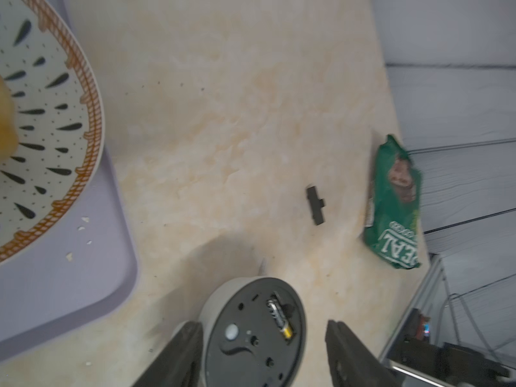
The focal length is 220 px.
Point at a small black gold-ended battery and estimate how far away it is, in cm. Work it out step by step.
Location: (273, 304)
Endpoints: (270, 297), (290, 339)
Apparent span = sqrt((290 - 270)^2 + (339 - 297)^2) = 47 px
Physical span ≈ 4.8 cm
Depth = focal length * physical span / apparent span = 220 * 4.8 / 47 = 22.5 cm
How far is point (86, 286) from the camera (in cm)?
17.2
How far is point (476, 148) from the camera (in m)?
0.506
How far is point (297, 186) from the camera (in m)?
0.325
